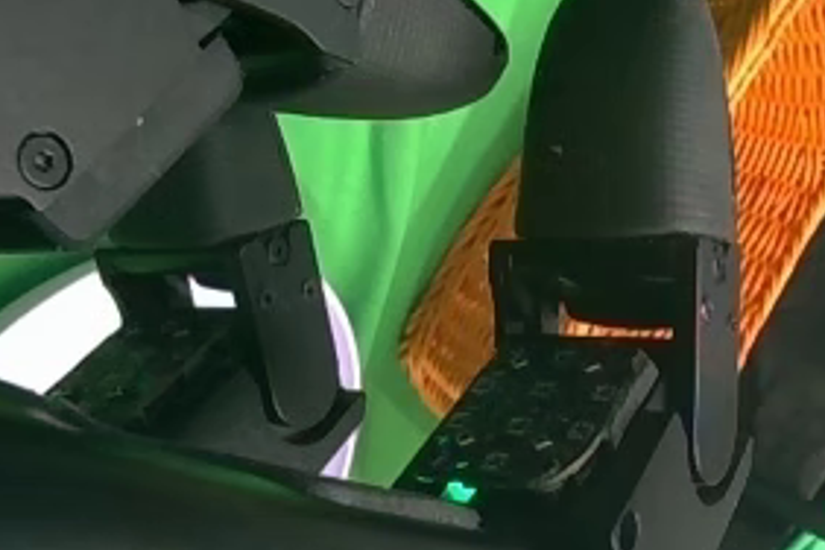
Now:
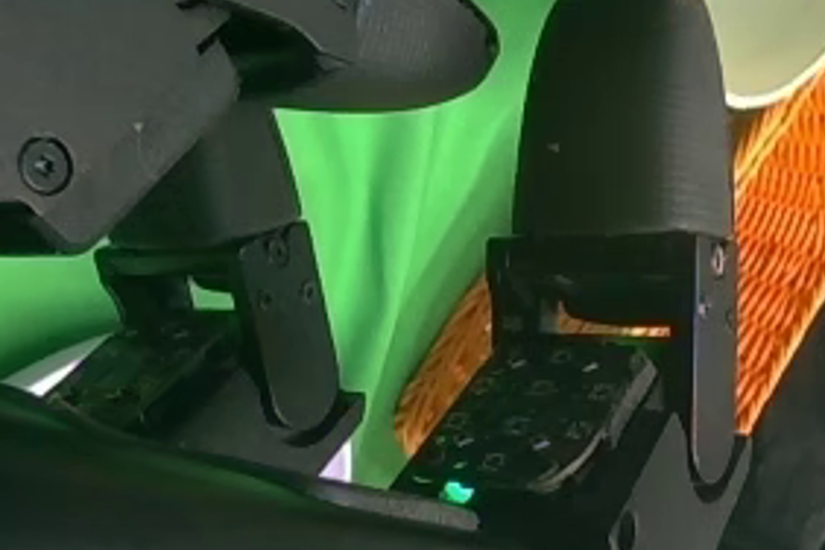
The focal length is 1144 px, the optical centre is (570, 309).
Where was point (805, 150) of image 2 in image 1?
[791, 82]
